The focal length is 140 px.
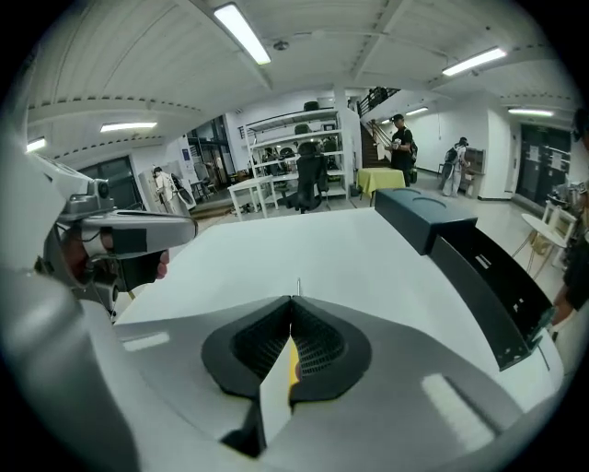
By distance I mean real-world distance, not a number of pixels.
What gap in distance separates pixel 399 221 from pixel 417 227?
62 mm

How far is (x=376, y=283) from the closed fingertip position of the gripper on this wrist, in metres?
0.16

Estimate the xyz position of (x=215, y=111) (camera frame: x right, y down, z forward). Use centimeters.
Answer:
(-198.1, -303.8, 258.0)

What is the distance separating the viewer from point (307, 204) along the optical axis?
1.72 m

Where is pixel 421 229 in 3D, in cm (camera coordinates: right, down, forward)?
(22.8, -0.4, 19.9)

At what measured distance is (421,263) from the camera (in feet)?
0.63

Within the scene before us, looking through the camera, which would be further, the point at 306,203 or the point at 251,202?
the point at 251,202

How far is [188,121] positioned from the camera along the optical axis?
8.402 feet

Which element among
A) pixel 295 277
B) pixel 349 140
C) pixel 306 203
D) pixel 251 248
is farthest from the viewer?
pixel 349 140

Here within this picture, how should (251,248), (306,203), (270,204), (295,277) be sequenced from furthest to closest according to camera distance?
(270,204)
(306,203)
(251,248)
(295,277)

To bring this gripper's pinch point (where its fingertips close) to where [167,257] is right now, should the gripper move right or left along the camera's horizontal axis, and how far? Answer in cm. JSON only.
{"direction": "left", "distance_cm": 13.8}

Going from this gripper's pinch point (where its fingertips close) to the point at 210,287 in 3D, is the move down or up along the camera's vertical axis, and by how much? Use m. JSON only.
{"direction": "down", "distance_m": 0.057}

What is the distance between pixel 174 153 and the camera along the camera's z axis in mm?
3405

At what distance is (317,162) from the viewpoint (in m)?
1.60

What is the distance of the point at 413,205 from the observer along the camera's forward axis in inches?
9.53

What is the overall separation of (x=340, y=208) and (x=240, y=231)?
2.31 meters

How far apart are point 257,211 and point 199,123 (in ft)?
10.13

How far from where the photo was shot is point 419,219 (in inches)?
7.92

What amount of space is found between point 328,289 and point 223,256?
265 mm

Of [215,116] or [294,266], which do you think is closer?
[294,266]

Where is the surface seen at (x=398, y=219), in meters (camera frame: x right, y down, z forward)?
(0.239, -0.026, 0.276)

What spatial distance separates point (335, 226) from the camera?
363 mm

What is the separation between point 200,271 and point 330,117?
11.562 feet

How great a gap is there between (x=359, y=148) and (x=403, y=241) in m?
5.28

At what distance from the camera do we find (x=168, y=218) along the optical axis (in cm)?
10.4

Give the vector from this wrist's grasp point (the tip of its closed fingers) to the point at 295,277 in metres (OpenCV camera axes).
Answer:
(0.010, 0.028, 0.128)

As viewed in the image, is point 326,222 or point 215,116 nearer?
point 326,222
